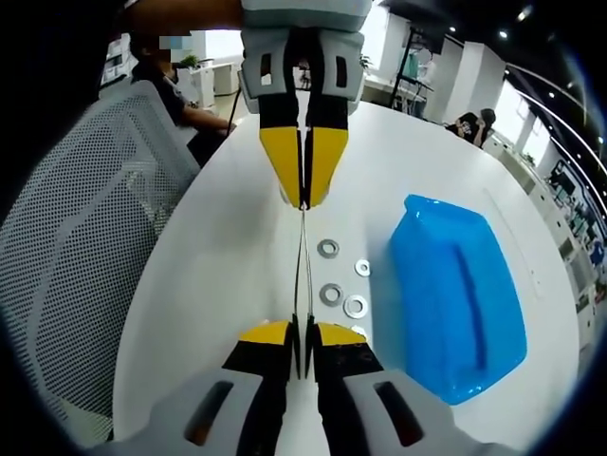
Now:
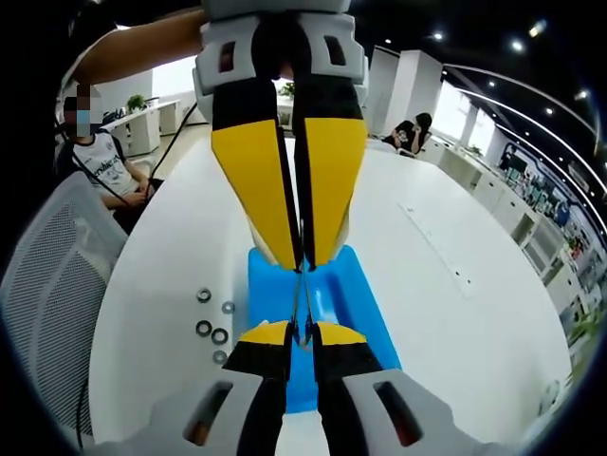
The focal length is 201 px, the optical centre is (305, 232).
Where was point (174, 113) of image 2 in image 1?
[230, 75]
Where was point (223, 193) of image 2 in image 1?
hidden
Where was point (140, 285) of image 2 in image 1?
[222, 228]
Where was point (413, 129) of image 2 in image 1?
[476, 123]
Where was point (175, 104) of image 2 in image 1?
[231, 65]
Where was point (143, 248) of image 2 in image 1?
[226, 182]
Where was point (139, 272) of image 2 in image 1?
[220, 211]
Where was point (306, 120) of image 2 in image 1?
moved
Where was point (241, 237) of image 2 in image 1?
[361, 187]
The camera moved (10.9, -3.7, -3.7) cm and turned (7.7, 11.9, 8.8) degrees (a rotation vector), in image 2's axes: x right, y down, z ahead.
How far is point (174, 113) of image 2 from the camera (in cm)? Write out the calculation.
Same point in image 1: (230, 75)
Lens distortion: too large to triangulate
Depth by eye ≈ 277.8 cm
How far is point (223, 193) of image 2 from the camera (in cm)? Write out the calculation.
Same point in image 1: hidden, so can't triangulate
Depth by eye ≈ 37.8 cm
